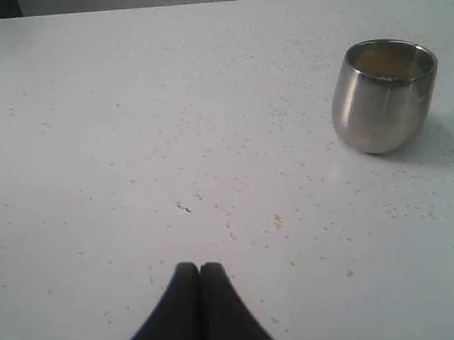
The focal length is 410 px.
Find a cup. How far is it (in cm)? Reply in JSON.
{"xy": [383, 94], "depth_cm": 31.0}
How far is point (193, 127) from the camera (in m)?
0.411
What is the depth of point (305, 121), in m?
0.401
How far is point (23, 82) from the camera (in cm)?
51.5
